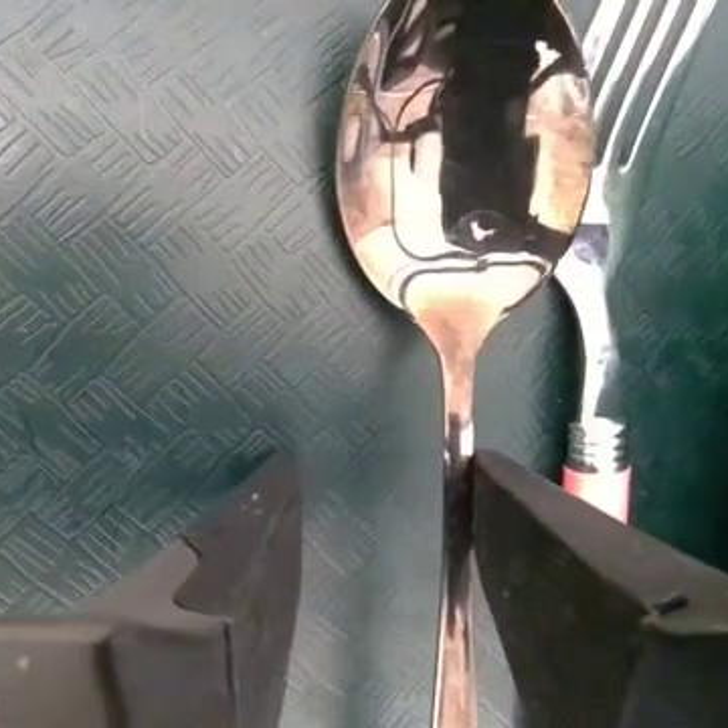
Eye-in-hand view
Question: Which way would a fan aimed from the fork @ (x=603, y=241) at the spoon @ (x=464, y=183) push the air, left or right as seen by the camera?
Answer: left

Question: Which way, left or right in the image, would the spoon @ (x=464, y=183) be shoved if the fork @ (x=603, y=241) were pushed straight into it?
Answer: left

